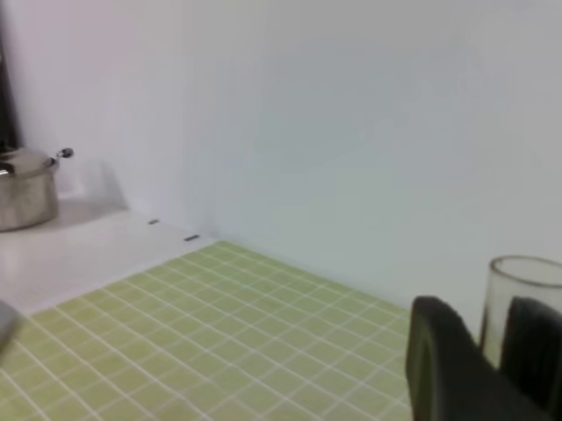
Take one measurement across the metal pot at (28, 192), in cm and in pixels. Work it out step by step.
Actual size ≈ 17.3 cm
Edges: (36, 153), (36, 224)
Size in the image = 224 - 153 = 71 px
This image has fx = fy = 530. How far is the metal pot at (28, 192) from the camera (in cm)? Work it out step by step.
Distance = focal length * actual size / size in the image = 530 * 17.3 / 71 = 129.1 cm
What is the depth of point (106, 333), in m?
0.744
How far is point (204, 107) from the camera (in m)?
0.986
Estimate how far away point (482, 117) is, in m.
0.638
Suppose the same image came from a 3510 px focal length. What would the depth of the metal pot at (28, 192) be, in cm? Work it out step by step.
Distance = focal length * actual size / size in the image = 3510 * 17.3 / 71 = 855.3 cm
